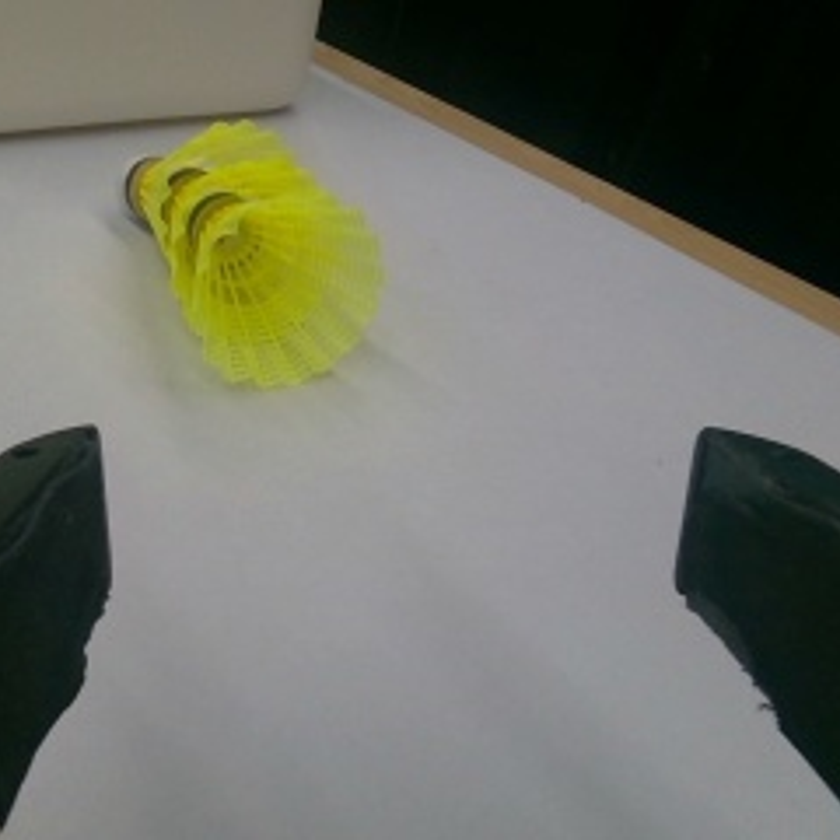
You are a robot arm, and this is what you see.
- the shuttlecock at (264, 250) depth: 25 centimetres
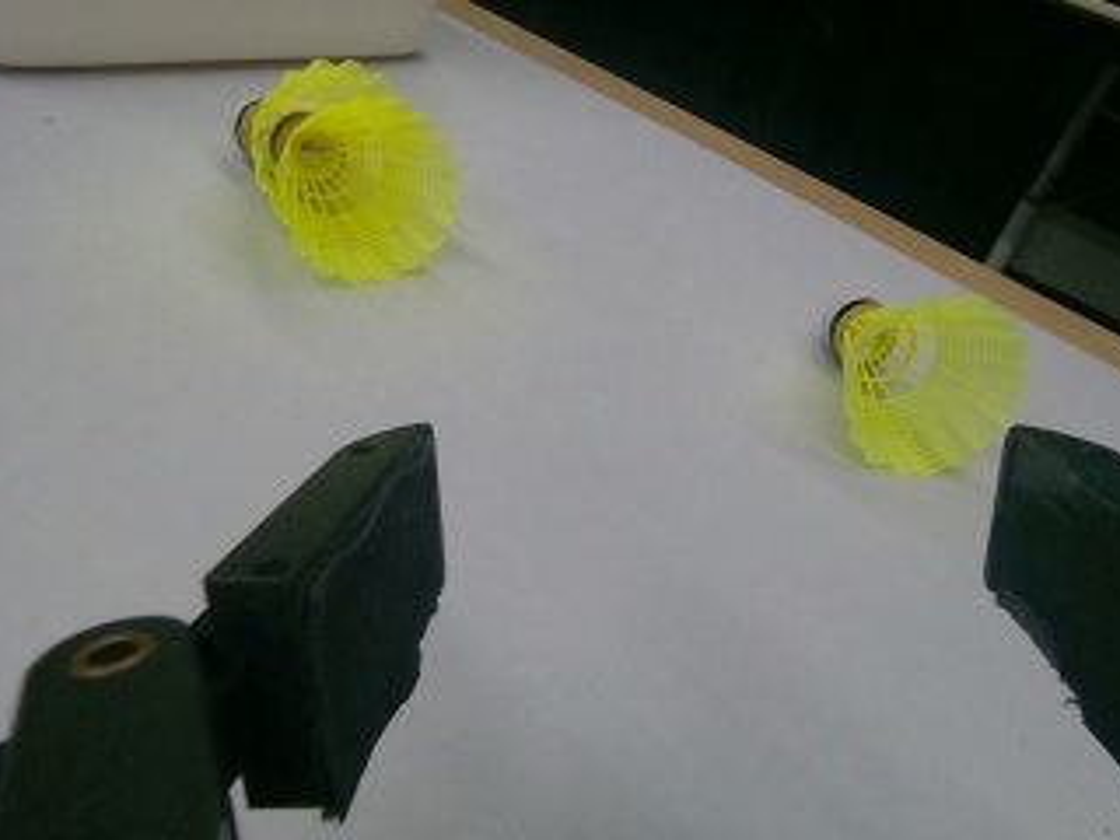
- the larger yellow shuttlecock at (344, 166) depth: 29 centimetres
